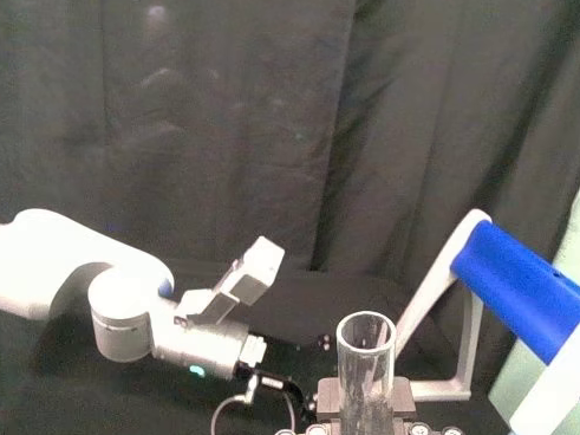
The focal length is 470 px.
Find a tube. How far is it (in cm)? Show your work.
Position in the image: (365, 331)
Endpoints: (340, 398), (391, 398)
Apparent size = 391 - 340 = 51 px
Actual size: about 1.7 cm
Distance = focal length * actual size / apparent size = 470 * 1.7 / 51 = 15.7 cm
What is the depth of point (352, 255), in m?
0.95
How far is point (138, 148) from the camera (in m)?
0.78
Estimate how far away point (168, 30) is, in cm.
71.1
